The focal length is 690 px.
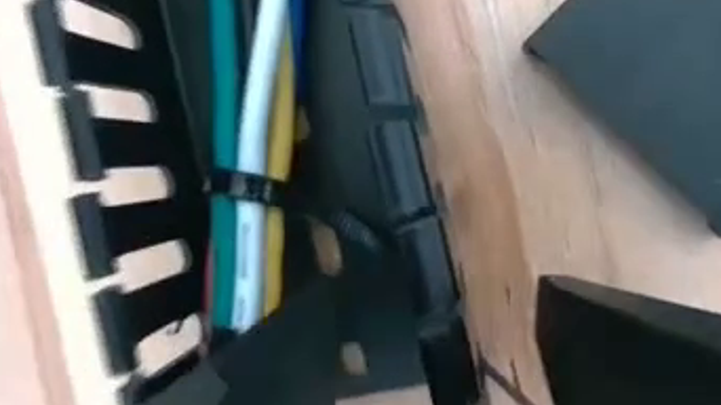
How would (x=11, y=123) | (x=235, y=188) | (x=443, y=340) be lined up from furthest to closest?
(x=11, y=123) → (x=235, y=188) → (x=443, y=340)

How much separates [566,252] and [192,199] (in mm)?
71

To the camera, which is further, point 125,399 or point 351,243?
point 351,243

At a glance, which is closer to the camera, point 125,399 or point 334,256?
point 125,399

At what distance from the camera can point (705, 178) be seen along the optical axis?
0.397 feet

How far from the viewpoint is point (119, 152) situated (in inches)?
4.09

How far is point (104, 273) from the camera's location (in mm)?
97

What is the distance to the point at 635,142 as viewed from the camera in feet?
0.402

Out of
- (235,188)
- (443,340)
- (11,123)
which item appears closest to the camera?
(443,340)

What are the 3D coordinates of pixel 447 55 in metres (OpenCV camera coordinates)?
(0.017, -0.028, 0.131)

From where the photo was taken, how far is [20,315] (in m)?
0.153

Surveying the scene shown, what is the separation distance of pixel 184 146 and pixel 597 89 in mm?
77

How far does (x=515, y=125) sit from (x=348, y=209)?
3.6 cm

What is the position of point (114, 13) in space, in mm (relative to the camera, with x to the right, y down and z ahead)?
(-41, -32, 114)

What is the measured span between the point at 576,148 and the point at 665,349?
0.062m

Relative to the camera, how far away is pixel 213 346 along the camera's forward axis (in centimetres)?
11.4

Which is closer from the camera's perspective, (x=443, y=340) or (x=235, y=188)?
(x=443, y=340)

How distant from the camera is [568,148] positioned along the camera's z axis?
128 mm

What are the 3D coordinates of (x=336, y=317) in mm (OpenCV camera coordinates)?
(-3, 17, 99)

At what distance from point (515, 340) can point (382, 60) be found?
69 mm

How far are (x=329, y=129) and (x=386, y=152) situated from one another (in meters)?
0.040

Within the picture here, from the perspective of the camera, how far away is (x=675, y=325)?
7.6cm

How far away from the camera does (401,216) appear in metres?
0.090
